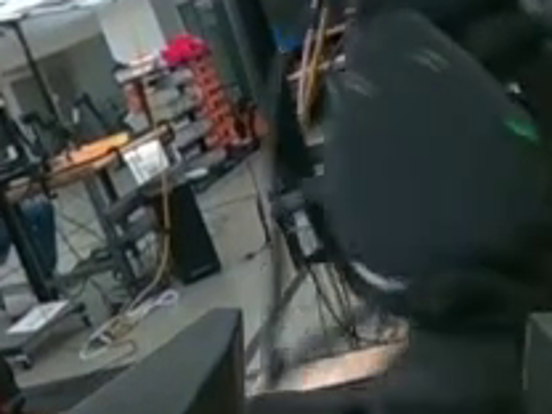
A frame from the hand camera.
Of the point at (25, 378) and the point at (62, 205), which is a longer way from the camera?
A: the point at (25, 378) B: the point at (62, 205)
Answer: B: the point at (62, 205)
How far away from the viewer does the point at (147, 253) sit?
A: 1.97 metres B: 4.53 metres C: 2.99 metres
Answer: B: 4.53 metres
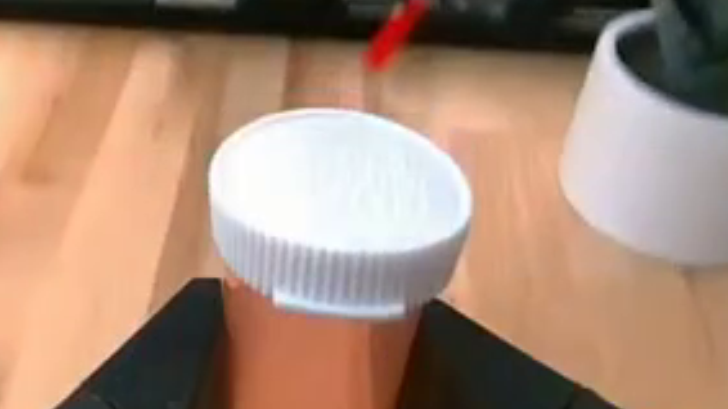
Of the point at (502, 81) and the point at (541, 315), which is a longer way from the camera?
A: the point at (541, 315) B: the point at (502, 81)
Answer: B: the point at (502, 81)
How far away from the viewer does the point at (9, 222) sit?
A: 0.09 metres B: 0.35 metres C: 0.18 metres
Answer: B: 0.35 metres
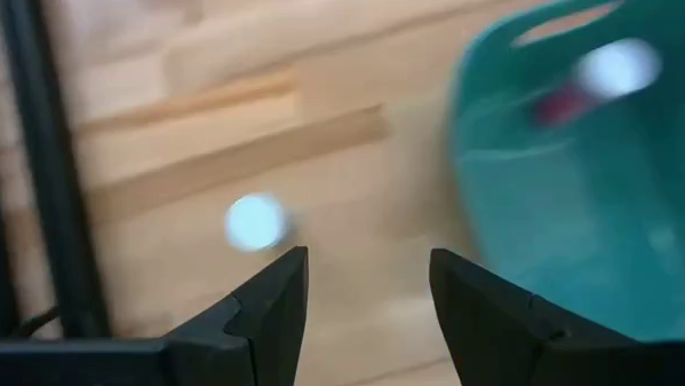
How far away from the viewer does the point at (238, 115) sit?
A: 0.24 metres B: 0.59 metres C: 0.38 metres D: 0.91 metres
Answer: A: 0.24 metres
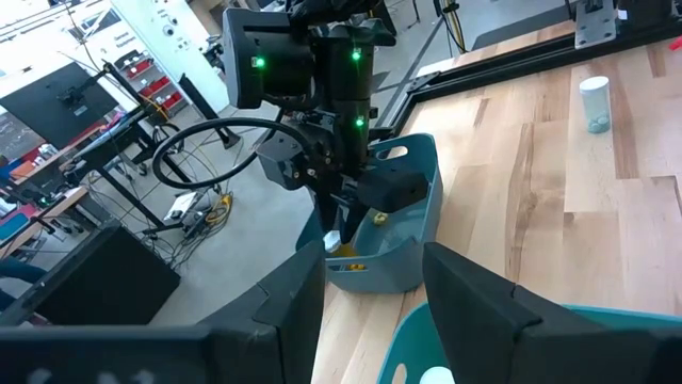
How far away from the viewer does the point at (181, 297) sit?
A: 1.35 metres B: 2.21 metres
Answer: B: 2.21 metres
